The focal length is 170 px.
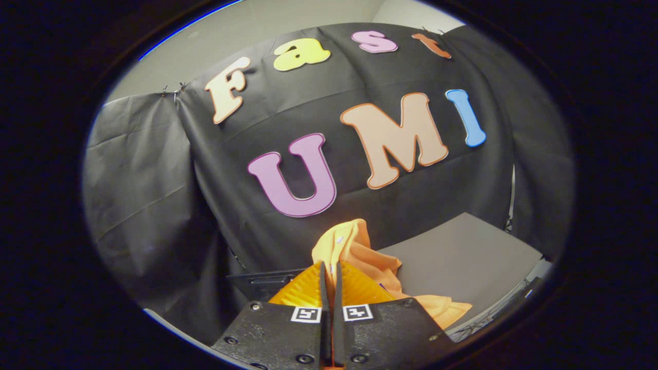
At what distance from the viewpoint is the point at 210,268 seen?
45.3 cm

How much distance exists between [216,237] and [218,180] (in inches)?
10.50

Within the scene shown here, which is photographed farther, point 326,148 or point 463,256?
point 326,148

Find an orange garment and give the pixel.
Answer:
(355, 246)

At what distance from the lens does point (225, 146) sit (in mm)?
527

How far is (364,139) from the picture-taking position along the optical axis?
0.50 m

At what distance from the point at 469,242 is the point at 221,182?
775mm

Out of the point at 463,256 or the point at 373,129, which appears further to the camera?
the point at 373,129

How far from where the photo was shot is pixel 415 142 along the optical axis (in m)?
0.49

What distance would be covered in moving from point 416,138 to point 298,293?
0.56 meters

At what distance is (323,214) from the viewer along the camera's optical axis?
0.59m

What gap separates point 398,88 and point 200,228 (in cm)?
92.2

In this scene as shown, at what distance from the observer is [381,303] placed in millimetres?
64

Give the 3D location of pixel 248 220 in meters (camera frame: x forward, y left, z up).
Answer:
(0.602, 0.339, -0.130)

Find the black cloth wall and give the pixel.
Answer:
(154, 206)

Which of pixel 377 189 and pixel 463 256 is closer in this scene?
pixel 463 256

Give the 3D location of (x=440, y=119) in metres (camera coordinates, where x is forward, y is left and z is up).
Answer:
(0.458, -0.378, 0.294)

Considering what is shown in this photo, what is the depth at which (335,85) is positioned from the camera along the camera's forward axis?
45.6 cm

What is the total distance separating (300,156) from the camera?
53.3cm
